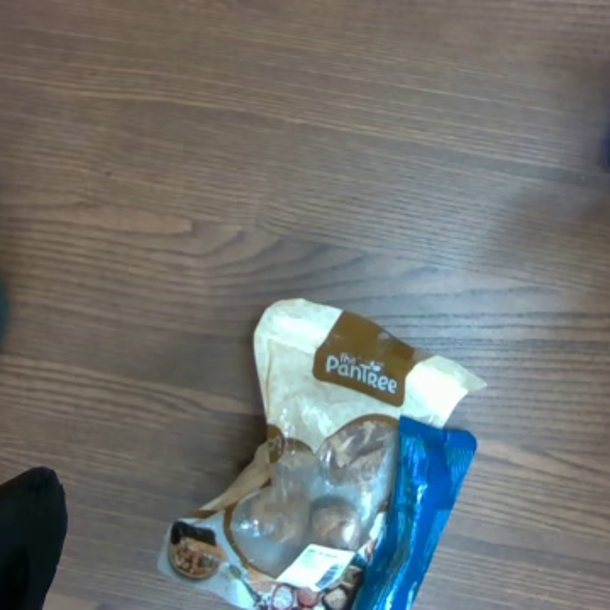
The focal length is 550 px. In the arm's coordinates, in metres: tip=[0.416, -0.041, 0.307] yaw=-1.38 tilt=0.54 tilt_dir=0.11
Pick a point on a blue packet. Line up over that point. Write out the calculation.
Blue packet: at (438, 449)
Going straight down, the gripper lands at: (326, 393)
Error right in the image ≈ 0.077 m
Error up in the image ≈ -0.038 m
Image right, in the arm's axes = (cos(yaw), sin(yaw)) = (cos(-1.38), sin(-1.38)) = (0.190, -0.982)
Image up, in the arm's axes = (-sin(yaw), cos(yaw)) = (0.982, 0.190)
Move = error right × image right + error up × image up = 0.077 × (0.190, -0.982) + (-0.038) × (0.982, 0.190) = (-0.023, -0.083) m
Goal = tip + move = (0.416, -0.041) + (-0.023, -0.083) = (0.393, -0.124) m
Length of the move = √((-0.023)² + (-0.083)²) = 0.086 m
Lined up to begin with (within 0.02 m)? 0.086 ≥ 0.02, so no
